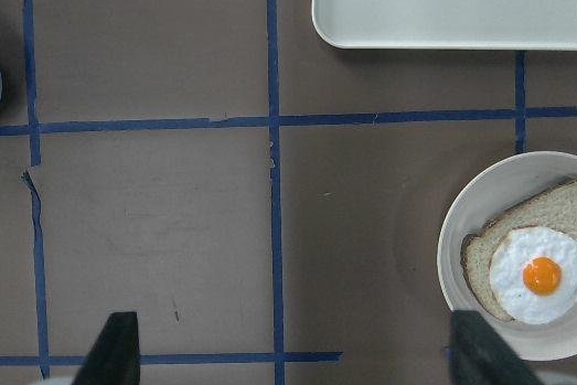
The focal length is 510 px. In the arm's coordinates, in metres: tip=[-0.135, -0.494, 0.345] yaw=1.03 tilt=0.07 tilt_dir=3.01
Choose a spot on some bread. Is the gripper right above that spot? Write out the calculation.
Bread: at (564, 210)
Spot straight below the gripper: (272, 184)
Error right in the picture ≈ 0.275 m
Error up in the picture ≈ -0.023 m
Picture right, in the arm's axes = (cos(yaw), sin(yaw)) = (cos(1.03), sin(1.03)) = (0.515, 0.857)
Picture up, in the arm's axes = (-sin(yaw), cos(yaw)) = (-0.857, 0.515)
Move = error right × picture right + error up × picture up = 0.275 × (0.515, 0.857) + (-0.023) × (-0.857, 0.515) = (0.161, 0.224) m
New position = tip + move = (-0.135, -0.494) + (0.161, 0.224) = (0.026, -0.270) m
Length of the move = √(0.161² + 0.224²) = 0.276 m
Lined up (within 0.02 m)? 0.276 ≥ 0.02, so no
